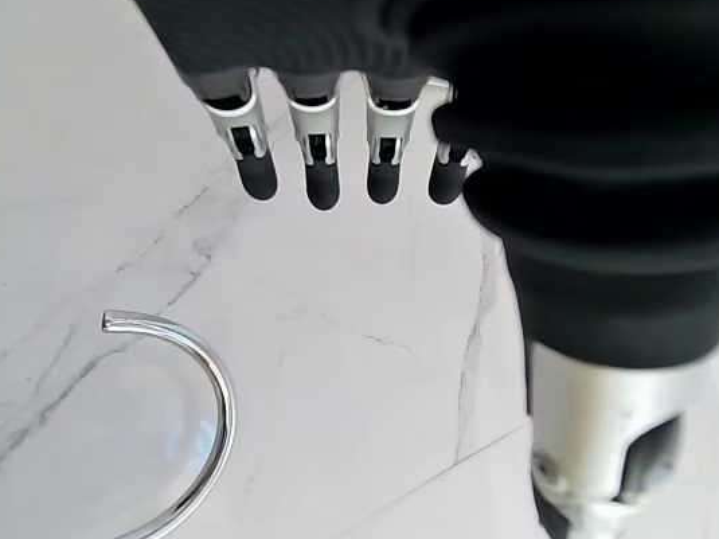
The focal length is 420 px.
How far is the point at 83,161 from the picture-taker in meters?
0.526

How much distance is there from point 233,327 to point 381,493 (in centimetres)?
32.1

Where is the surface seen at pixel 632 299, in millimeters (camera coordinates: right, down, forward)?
(36, 4, 54)

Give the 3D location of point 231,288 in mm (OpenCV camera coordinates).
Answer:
(-172, 26, 571)

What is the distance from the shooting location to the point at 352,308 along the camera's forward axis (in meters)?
0.644

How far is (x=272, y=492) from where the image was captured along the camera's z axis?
0.530 meters

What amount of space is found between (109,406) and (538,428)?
1.710 feet

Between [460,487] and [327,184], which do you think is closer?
[327,184]

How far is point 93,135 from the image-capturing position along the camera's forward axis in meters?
0.539

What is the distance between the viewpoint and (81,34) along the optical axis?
566 mm

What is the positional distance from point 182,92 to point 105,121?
0.372ft

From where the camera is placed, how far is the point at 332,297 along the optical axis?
63.3 centimetres

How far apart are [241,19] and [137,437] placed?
525 millimetres

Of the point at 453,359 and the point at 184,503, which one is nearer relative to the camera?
the point at 184,503

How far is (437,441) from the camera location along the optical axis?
2.172ft

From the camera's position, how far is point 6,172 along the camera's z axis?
48.3 cm

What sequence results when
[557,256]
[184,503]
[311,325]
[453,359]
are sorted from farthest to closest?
[453,359]
[311,325]
[184,503]
[557,256]

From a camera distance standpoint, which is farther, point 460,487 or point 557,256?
point 460,487

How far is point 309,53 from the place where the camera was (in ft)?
0.242

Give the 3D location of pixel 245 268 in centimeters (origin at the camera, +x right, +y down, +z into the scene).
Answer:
(-15.8, -0.2, 58.6)

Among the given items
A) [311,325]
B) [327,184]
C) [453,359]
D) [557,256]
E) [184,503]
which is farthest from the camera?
[453,359]

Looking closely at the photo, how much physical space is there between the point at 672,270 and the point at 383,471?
0.631 metres

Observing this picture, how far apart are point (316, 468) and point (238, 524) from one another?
0.112 m
